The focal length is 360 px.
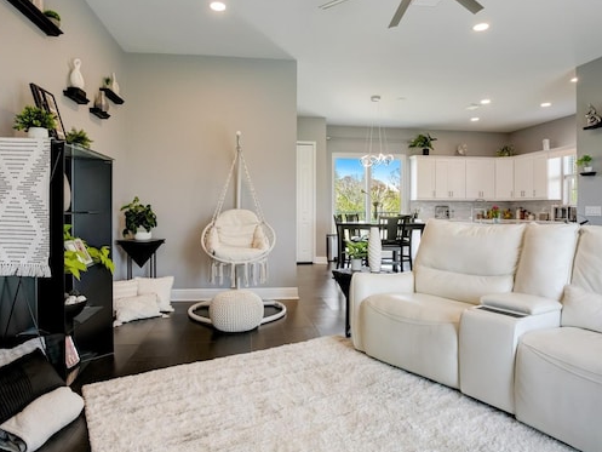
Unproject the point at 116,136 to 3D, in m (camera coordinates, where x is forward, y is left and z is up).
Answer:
(3.80, 1.97, 0.96)

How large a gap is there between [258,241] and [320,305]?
99cm

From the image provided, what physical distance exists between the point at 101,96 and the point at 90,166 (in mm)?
990

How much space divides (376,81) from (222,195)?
2.78 m

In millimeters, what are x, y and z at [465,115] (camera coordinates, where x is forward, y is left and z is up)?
(7011, -3184, 2143)

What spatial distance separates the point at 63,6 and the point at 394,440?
11.8 ft

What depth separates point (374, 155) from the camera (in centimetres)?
762

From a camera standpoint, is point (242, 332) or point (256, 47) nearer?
point (242, 332)

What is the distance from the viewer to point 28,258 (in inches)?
73.4

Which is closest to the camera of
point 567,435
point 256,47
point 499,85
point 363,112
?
point 567,435

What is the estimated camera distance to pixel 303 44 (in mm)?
3885

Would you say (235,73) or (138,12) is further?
(235,73)

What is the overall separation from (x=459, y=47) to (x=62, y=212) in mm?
4154

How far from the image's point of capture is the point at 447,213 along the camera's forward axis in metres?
8.30

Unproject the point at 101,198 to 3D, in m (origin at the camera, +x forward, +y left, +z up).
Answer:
(2.73, 1.53, 0.22)

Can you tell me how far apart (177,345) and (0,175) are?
1637mm

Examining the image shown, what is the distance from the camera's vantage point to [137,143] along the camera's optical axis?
162 inches

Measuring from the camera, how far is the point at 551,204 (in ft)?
24.1

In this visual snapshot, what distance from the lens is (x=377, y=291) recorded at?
105 inches

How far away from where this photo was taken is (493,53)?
13.7 feet

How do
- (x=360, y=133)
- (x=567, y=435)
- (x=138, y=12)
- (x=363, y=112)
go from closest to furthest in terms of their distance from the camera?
1. (x=567, y=435)
2. (x=138, y=12)
3. (x=363, y=112)
4. (x=360, y=133)

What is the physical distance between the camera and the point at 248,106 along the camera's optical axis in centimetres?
425
